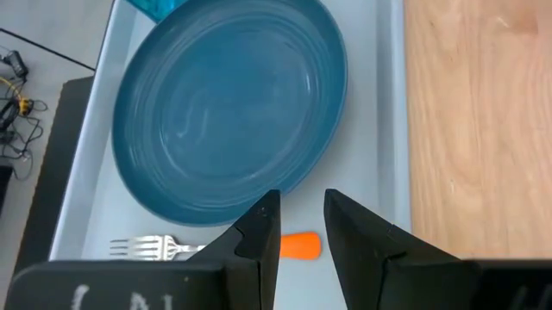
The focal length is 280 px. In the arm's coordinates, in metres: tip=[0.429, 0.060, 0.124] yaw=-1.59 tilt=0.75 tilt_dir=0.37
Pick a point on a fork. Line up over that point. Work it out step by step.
Fork: at (172, 249)
Where the gripper would land: (344, 230)
Offset right in the image ≈ -0.162 m
Offset up in the image ≈ -0.013 m
Image right, in the arm's axes = (cos(yaw), sin(yaw)) = (cos(-1.59), sin(-1.59)) = (-0.019, -1.000)
Image up, in the arm's axes = (-sin(yaw), cos(yaw)) = (1.000, -0.019)
Move = offset right * image right + offset up * image up = -0.162 * (-0.019, -1.000) + (-0.013) * (1.000, -0.019) = (-0.010, 0.162) m
New position = tip + move = (0.429, 0.060) + (-0.010, 0.162) = (0.419, 0.222) m
Distance to move = sqrt((-0.010)^2 + 0.162^2) = 0.162 m
Lined up to begin with (within 0.02 m)? 0.162 >= 0.02, so no
